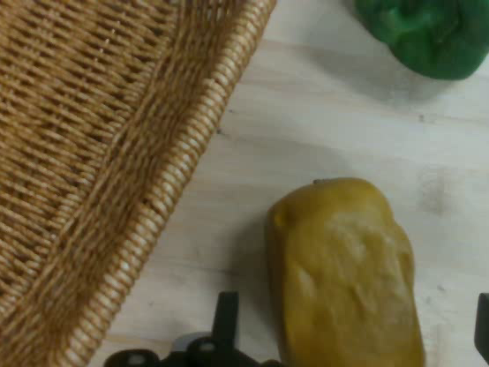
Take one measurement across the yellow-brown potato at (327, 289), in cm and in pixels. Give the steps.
Real span ≈ 5.2 cm
Opposite edges: (272, 296), (413, 280)
Apparent span = √((413 − 272)² + (296 − 280)²) = 142 px
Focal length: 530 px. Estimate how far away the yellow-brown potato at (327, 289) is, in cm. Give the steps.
Distance from the camera = focal length × real span ÷ apparent span = 530 × 5.2 ÷ 142 = 19.4 cm
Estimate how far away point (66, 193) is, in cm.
22.5
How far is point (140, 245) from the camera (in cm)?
15.6
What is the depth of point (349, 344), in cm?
18.3
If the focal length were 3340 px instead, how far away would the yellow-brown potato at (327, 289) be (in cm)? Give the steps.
Distance from the camera = focal length × real span ÷ apparent span = 3340 × 5.2 ÷ 142 = 122.3 cm
